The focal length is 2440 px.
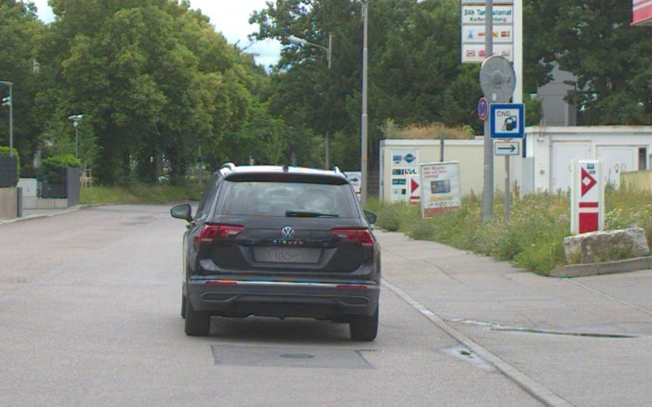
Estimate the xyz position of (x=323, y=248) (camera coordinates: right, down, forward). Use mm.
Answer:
(-25, 394, 21616)

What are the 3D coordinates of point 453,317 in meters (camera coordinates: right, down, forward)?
(1.38, 1.21, 26.26)

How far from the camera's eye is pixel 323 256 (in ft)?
71.3

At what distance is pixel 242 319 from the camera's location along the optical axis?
21583mm

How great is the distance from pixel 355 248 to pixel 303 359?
5.80 ft

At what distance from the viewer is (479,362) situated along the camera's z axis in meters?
20.2

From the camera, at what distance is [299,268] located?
70.5ft

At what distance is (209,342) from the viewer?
70.7 feet

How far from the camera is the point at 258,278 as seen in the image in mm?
21600

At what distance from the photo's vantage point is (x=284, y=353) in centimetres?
2043

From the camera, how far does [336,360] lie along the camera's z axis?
20.2 metres

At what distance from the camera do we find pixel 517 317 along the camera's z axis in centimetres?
2611

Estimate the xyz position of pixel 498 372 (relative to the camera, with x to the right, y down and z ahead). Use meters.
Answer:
(1.38, 1.35, 19.54)
